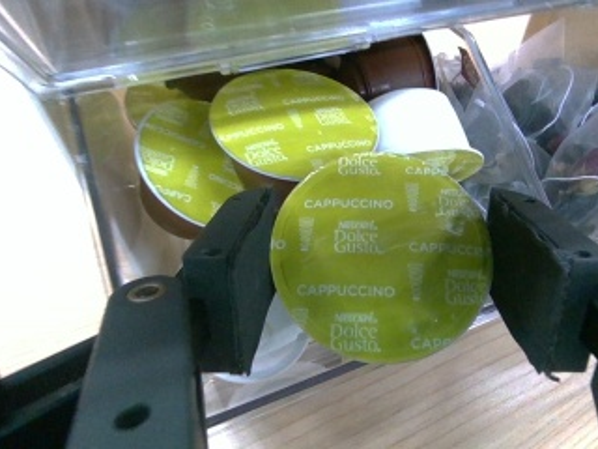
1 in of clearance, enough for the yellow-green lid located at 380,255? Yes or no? No.
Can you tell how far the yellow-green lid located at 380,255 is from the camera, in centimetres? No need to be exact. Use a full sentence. From the lens, the yellow-green lid located at 380,255 is about 9 cm away.
